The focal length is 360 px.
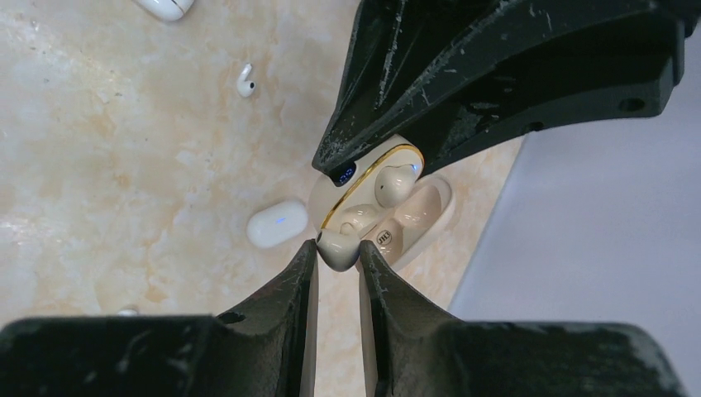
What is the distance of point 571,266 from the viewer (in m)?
0.504

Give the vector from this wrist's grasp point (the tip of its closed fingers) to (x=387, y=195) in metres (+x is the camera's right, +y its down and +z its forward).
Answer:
(0.018, -0.022, -0.013)

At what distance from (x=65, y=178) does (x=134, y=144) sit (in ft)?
0.188

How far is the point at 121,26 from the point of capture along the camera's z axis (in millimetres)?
286

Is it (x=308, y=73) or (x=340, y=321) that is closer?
(x=308, y=73)

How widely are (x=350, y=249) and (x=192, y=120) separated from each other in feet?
0.845

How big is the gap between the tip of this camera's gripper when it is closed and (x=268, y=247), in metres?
0.241

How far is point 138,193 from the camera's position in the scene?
0.316 meters

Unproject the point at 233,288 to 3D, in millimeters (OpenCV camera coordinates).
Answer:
(-126, 93, 382)

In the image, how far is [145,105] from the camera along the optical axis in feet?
1.002

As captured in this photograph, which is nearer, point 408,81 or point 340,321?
point 408,81

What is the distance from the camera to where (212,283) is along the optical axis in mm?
369

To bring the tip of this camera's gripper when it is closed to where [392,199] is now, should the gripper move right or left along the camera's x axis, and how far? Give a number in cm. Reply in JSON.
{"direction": "right", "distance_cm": 2.0}

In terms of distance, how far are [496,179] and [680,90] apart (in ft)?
0.875

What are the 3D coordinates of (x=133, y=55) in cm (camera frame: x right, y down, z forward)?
(-18.1, -12.1, 29.4)

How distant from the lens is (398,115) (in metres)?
0.131

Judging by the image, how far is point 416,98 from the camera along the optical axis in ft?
0.414

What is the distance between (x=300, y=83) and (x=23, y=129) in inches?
9.20

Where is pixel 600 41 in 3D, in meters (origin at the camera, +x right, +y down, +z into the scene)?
(0.084, -0.053, 0.119)

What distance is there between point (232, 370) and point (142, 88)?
0.332m

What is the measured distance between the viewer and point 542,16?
3.98 inches

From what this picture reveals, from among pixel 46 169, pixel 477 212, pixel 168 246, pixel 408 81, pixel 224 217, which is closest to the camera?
pixel 408 81

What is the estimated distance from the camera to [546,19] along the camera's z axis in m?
0.102

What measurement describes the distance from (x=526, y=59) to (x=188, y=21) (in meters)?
0.290

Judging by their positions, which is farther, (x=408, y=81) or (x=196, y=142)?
(x=196, y=142)

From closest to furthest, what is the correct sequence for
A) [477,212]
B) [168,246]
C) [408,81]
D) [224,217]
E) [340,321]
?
1. [408,81]
2. [168,246]
3. [224,217]
4. [340,321]
5. [477,212]

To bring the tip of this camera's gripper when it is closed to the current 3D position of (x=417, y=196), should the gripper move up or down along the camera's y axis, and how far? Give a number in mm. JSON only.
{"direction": "up", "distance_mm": 22}
